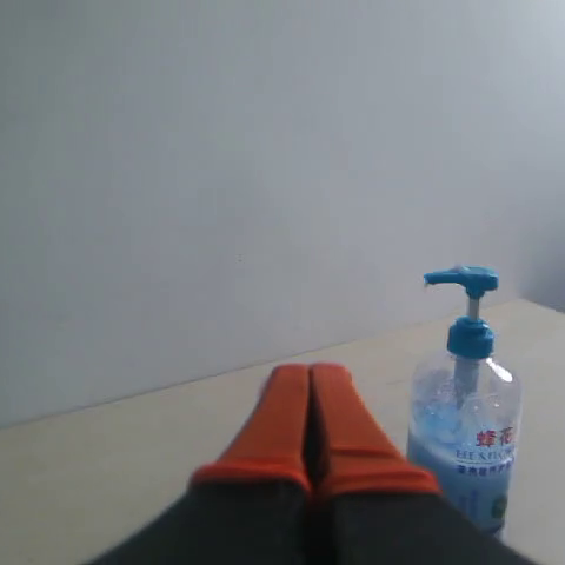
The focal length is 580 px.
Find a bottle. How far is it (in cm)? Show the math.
Position in the image: (465, 430)
Edge pixels: (412, 393), (519, 404)
Span in the image = √((519 − 412)² + (404 − 393)²) = 108 px
Actual span ≈ 8.2 cm
Depth = focal length × actual span ÷ span in the image = 580 × 8.2 ÷ 108 = 44.0 cm
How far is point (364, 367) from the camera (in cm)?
85.0
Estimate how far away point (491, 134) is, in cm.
101.5
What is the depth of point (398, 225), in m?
0.94
